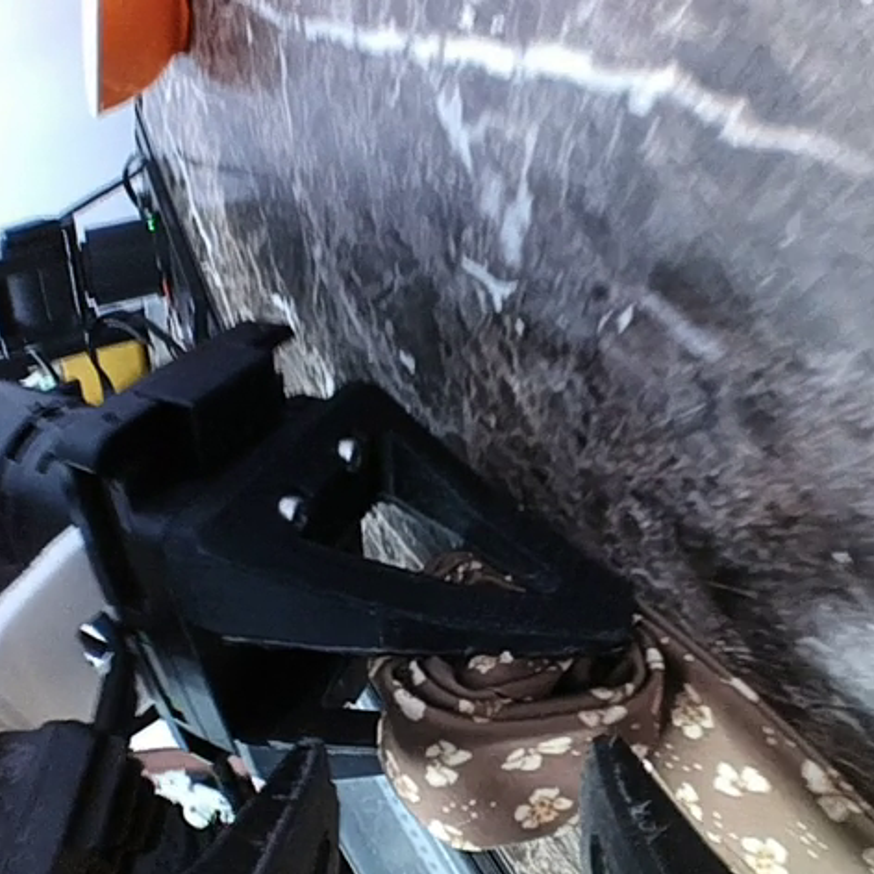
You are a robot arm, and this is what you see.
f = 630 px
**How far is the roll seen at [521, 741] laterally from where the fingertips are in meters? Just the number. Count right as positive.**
+0.011

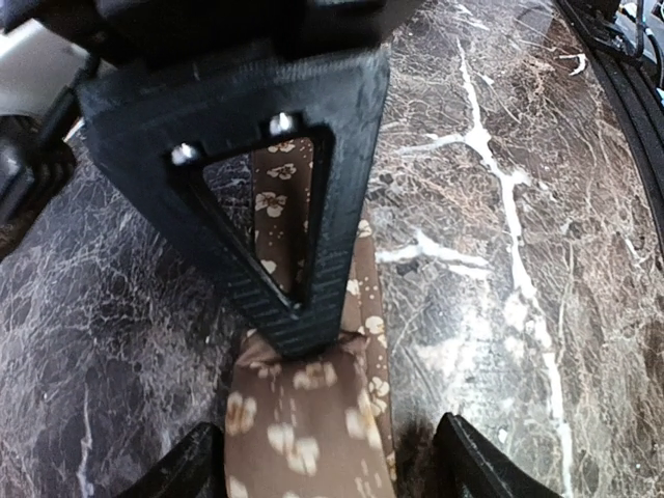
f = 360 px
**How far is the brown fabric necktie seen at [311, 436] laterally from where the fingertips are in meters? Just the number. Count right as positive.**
-0.005

